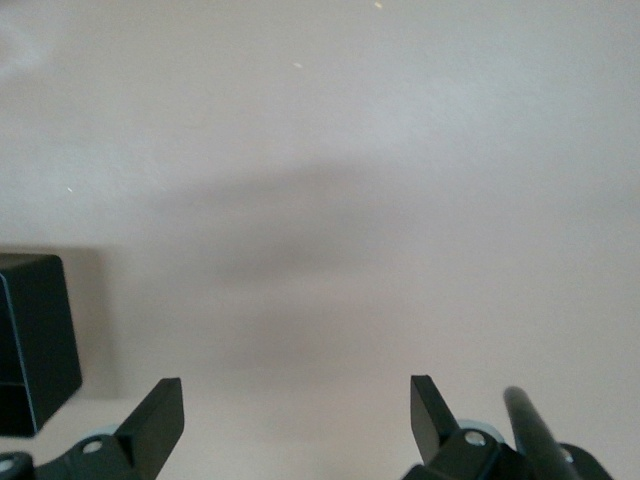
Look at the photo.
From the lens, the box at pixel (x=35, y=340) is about 51 cm away.
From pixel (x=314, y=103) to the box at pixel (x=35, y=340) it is 48 cm.
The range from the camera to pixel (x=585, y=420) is 55 cm.
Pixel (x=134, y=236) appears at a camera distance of 56 cm.
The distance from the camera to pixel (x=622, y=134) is 46 cm.
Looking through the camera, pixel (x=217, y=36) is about 49 cm away.
